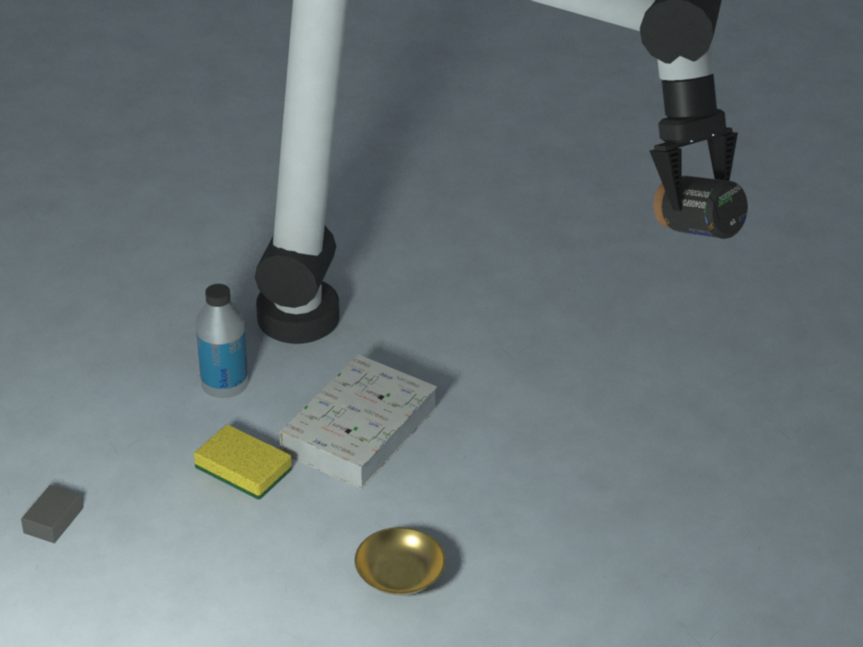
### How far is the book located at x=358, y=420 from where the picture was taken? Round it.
Around 2.1 m

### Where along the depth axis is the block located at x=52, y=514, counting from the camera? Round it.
Around 2.0 m

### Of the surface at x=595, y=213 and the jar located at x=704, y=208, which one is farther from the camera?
The surface at x=595, y=213

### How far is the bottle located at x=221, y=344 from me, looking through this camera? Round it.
Around 2.1 m

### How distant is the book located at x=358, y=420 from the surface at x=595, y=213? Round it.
Around 0.6 m

